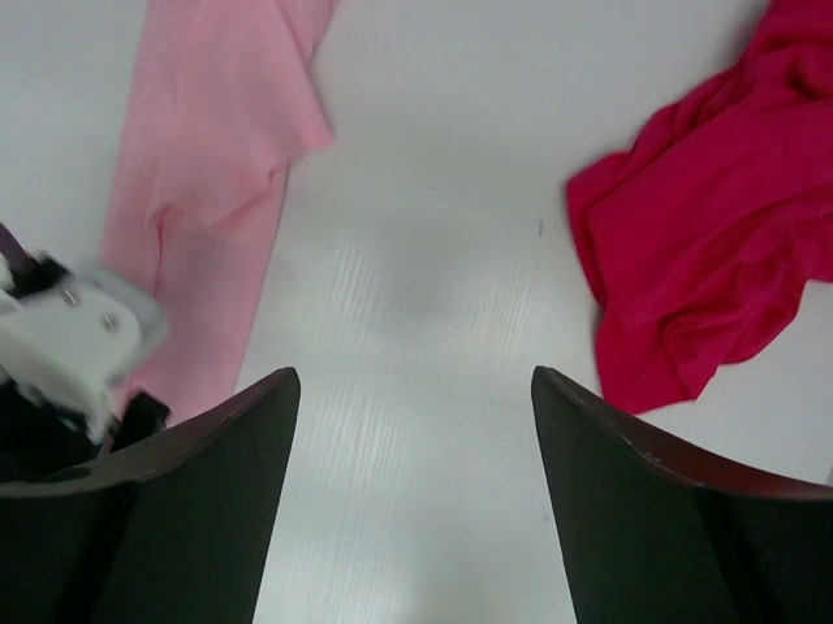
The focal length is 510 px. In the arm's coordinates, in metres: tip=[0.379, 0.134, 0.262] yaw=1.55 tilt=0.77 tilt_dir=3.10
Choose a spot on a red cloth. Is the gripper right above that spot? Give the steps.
Red cloth: pixel (700, 226)
Where the gripper would land: (412, 304)
Offset right in the image ≈ 0.201 m
Offset up in the image ≈ 0.058 m
Image right, in the arm's axes = (cos(yaw), sin(yaw)) = (cos(1.55), sin(1.55)) = (0.021, 1.000)
Image up, in the arm's axes = (-sin(yaw), cos(yaw)) = (-1.000, 0.021)
Move = offset right * image right + offset up * image up = 0.201 * (0.021, 1.000) + 0.058 * (-1.000, 0.021) = (-0.054, 0.202) m
Target = tip + move = (0.379, 0.134) + (-0.054, 0.202) = (0.325, 0.336) m
Length of the move = sqrt((-0.054)^2 + 0.202^2) = 0.209 m
Lined up (within 0.02 m)? 0.209 >= 0.02, so no
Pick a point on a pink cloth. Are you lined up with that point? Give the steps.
Pink cloth: pixel (224, 109)
Where the gripper would land: (412, 304)
Offset right in the image ≈ -0.140 m
Offset up in the image ≈ 0.146 m
Image right, in the arm's axes = (cos(yaw), sin(yaw)) = (cos(1.55), sin(1.55)) = (0.021, 1.000)
Image up, in the arm's axes = (-sin(yaw), cos(yaw)) = (-1.000, 0.021)
Move = offset right * image right + offset up * image up = -0.140 * (0.021, 1.000) + 0.146 * (-1.000, 0.021) = (-0.149, -0.137) m
Target = tip + move = (0.379, 0.134) + (-0.149, -0.137) = (0.230, -0.003) m
Length of the move = sqrt((-0.149)^2 + (-0.137)^2) = 0.202 m
Lined up (within 0.02 m)? 0.202 >= 0.02, so no
